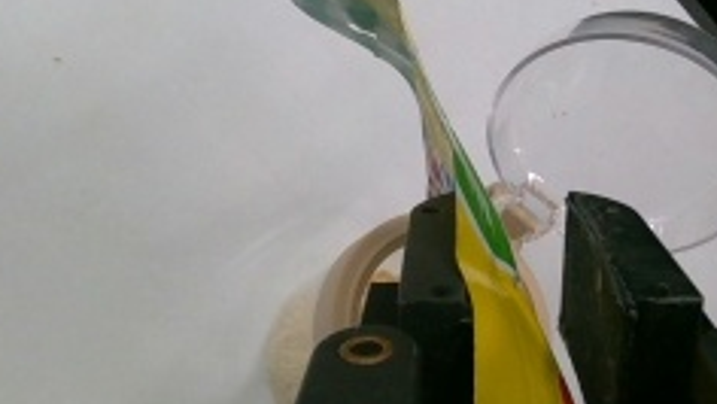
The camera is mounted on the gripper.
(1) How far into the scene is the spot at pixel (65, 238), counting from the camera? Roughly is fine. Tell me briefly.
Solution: The spot at pixel (65, 238) sits about 27 cm away.
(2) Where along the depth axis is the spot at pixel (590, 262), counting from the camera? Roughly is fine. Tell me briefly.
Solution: The camera is 9 cm from the spot at pixel (590, 262).
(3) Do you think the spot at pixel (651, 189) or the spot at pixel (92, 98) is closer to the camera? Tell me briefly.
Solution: The spot at pixel (651, 189) is closer.
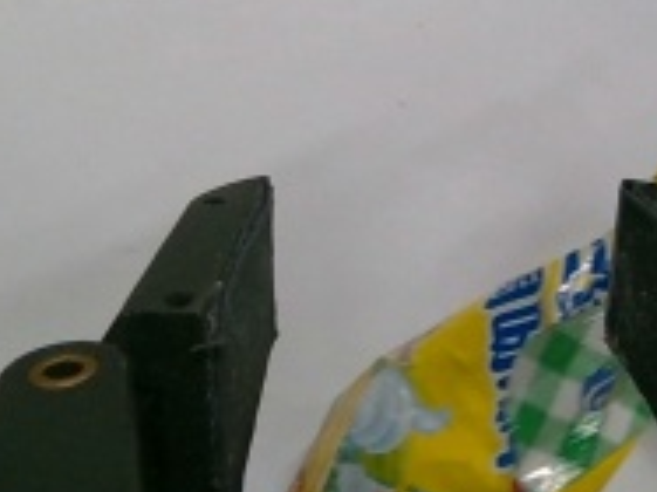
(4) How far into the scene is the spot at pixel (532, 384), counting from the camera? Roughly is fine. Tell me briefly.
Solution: The spot at pixel (532, 384) sits about 19 cm away.
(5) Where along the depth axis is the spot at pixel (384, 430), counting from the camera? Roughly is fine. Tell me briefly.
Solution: The camera is 20 cm from the spot at pixel (384, 430).
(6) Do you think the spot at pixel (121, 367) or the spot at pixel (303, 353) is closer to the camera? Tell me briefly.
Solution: The spot at pixel (121, 367) is closer.
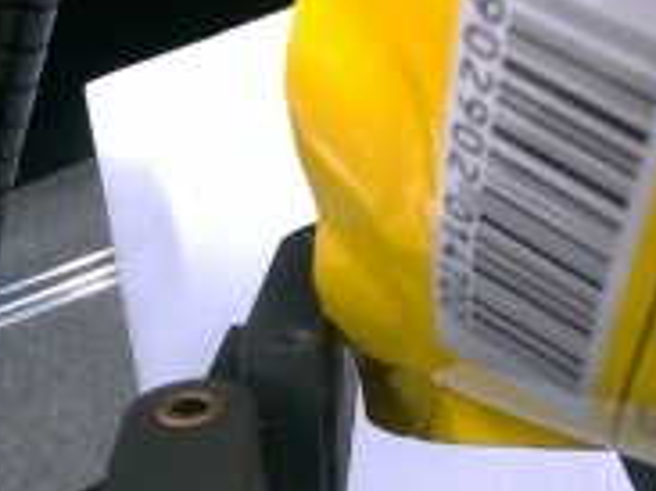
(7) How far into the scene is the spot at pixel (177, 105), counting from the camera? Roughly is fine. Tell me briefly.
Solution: The spot at pixel (177, 105) sits about 34 cm away.
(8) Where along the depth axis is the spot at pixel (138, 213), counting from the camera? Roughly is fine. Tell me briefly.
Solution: The camera is 30 cm from the spot at pixel (138, 213).
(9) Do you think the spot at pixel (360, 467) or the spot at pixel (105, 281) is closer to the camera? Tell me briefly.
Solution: The spot at pixel (360, 467) is closer.
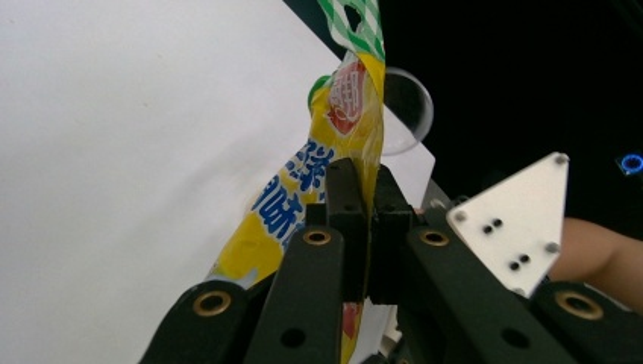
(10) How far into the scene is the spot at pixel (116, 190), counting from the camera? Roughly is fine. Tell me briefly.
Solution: The spot at pixel (116, 190) sits about 27 cm away.
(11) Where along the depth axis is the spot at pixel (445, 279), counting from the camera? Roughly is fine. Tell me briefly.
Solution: The camera is 6 cm from the spot at pixel (445, 279).
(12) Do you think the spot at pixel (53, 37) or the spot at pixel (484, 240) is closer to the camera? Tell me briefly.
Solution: The spot at pixel (484, 240) is closer.
